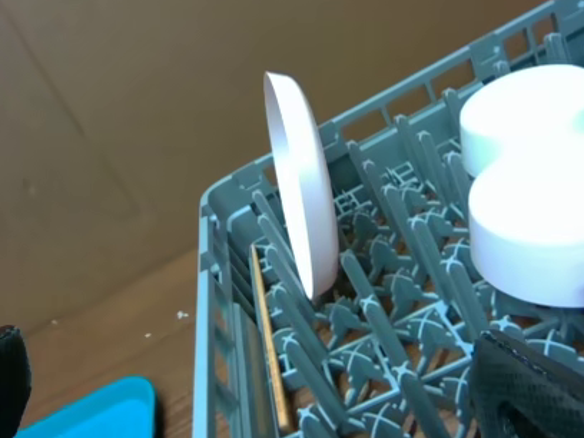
Q: Sideways adjustment for the thin wooden stick at [282, 408]? Measure in mm. Reply in plain English.
A: Looks like 24 mm right.
Q: By how much, and which way, is the white bowl at [577, 206] off to the side of the gripper? Measure in mm. Reply in plain English.
A: 175 mm right or so.
Q: How far should I advance the hand so its fingertips are level with the thin wooden stick at [282, 408]? Measure in mm. Reply in plain English.
A: Roughly 159 mm ahead of the tips.
Q: Please report the distance between the lens and the white bowl at [577, 206]. Measure in mm. Reply in plain English.
A: Estimated at 246 mm.
